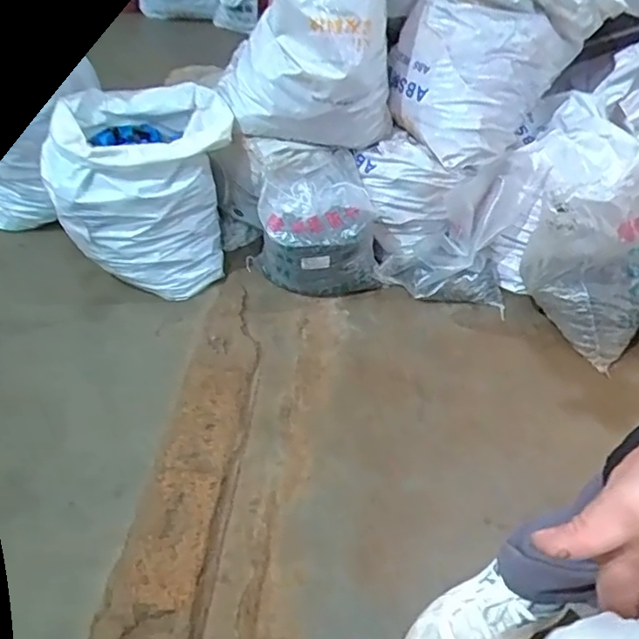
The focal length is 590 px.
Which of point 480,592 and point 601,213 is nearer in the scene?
point 480,592

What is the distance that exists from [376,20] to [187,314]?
0.743 meters

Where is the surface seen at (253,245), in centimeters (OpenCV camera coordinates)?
(-17.4, -19.4, 155.8)

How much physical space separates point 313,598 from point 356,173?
0.929 m

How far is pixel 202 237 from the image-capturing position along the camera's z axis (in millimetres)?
1328

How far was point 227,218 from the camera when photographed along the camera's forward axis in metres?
1.520

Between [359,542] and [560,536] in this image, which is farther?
[359,542]

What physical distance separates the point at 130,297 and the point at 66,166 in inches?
12.11

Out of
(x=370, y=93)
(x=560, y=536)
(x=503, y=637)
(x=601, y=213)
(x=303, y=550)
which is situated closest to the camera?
(x=560, y=536)

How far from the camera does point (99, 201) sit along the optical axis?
1.197m

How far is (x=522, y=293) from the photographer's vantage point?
1.423m

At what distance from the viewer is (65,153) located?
1214mm

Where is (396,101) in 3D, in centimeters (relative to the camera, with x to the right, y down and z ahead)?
(18.8, -53.0, 144.0)

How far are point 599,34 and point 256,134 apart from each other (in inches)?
32.88

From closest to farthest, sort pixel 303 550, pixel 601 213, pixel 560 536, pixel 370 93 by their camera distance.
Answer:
pixel 560 536 → pixel 303 550 → pixel 601 213 → pixel 370 93

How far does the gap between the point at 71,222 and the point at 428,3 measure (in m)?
0.907

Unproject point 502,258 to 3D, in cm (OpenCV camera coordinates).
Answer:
(42.9, -14.2, 138.9)

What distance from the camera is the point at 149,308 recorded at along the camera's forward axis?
131.9cm

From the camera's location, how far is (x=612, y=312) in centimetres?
124.9

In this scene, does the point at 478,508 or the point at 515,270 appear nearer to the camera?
the point at 478,508

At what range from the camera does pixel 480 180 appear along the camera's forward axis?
1326 mm

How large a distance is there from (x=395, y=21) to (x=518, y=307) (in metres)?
0.723

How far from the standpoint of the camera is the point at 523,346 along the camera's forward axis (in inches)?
51.22
